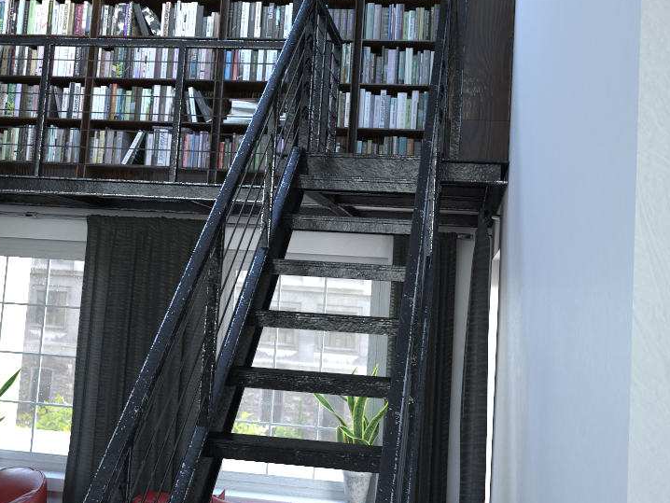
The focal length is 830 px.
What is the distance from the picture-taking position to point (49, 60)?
486cm

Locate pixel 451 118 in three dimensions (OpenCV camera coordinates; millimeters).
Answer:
(472, -542, 3333)

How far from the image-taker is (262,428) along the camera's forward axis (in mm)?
5625

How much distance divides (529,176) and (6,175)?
3636 mm

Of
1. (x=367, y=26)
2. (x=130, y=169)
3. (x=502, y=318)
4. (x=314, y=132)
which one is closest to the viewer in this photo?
(x=502, y=318)

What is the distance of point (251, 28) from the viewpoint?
5.38m

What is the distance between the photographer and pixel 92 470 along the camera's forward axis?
5.50 m

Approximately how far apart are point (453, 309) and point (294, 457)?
3110mm

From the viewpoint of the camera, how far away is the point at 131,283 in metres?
5.55

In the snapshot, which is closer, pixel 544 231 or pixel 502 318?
pixel 544 231

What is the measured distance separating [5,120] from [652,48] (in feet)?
18.4

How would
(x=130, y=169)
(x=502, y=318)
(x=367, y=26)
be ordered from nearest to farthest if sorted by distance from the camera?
(x=502, y=318) → (x=367, y=26) → (x=130, y=169)

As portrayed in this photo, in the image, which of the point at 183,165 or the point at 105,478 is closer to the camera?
the point at 105,478

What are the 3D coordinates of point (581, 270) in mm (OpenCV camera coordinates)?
(324, 24, 1083)

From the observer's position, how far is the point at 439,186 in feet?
10.1

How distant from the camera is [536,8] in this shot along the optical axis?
2150mm

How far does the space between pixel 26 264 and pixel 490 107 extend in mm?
3910

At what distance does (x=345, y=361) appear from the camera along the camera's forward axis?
18.2 ft

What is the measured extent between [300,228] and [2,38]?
2.87m

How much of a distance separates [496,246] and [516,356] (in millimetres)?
1981

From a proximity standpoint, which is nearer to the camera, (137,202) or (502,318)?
(502,318)

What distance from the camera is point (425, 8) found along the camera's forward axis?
5.38 metres

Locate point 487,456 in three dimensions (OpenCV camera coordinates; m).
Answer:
(0.90, 1.20, 4.91)
